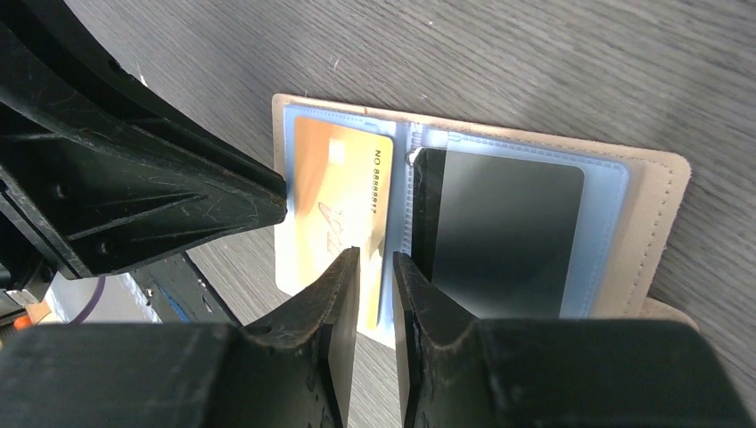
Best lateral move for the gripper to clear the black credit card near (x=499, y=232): left.
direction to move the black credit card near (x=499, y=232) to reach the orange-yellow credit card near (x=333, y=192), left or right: left
